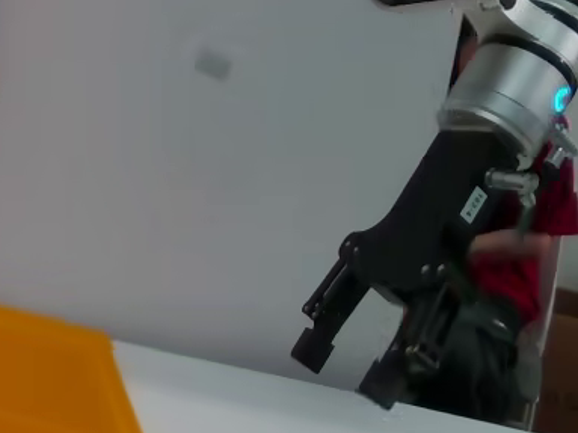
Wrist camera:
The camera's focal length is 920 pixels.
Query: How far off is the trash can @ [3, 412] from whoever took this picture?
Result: 50.1 centimeters.
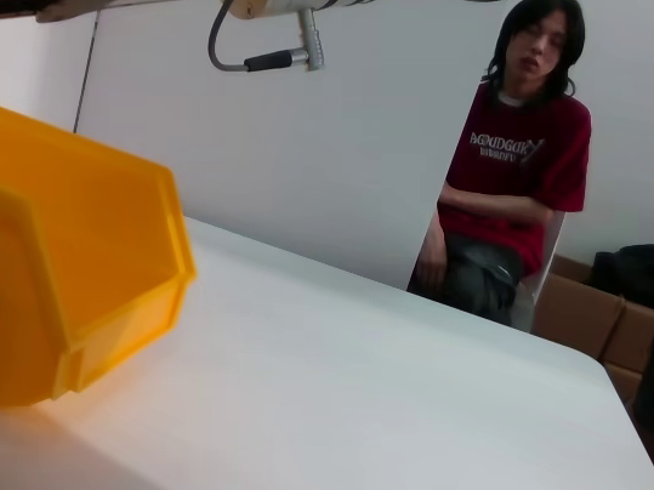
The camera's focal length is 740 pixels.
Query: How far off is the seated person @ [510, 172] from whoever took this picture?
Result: 220.1 centimeters.
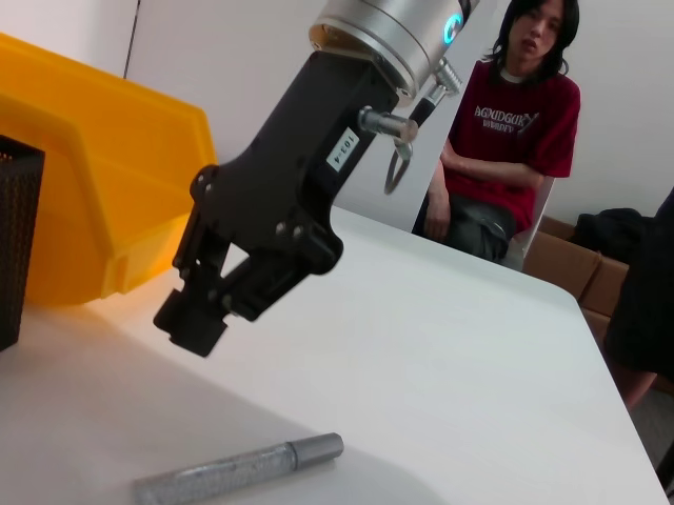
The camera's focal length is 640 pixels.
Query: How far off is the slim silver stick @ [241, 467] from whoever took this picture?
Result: 30.8 centimeters.
